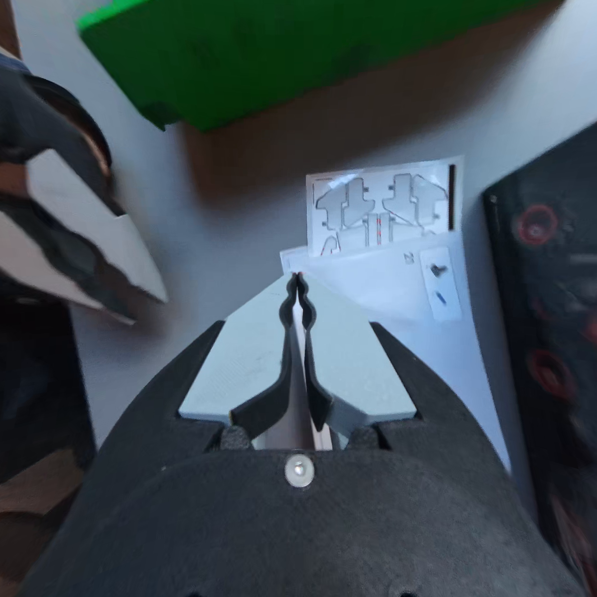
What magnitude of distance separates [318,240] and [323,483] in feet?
0.561

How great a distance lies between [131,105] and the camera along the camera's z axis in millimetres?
214

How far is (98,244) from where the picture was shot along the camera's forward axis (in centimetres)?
14.9

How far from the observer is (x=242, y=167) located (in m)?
0.204

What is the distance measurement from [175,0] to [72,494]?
2.084ft

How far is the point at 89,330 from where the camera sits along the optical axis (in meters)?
0.238

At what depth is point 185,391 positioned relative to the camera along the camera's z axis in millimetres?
69

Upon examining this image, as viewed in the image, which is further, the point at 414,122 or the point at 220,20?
the point at 414,122

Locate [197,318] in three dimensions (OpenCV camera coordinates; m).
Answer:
(-0.089, 0.018, 0.221)

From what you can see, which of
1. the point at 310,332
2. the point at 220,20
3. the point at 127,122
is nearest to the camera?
the point at 310,332

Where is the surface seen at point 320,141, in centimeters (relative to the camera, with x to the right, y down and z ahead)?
(1.7, -12.1, 19.2)

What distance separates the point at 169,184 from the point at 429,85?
213 mm

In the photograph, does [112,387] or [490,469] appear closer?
[490,469]

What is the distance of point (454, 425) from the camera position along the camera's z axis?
0.204 ft

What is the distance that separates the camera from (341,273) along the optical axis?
19.5 cm

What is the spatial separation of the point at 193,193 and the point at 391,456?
0.228m

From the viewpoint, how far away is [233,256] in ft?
0.694

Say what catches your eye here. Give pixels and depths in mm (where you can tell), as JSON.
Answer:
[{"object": "booklet page", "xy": [387, 323]}, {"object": "sticker sheet", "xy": [381, 210], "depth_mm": 189}, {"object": "green box", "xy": [258, 58], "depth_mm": 146}, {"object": "black box", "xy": [549, 323], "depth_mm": 140}]
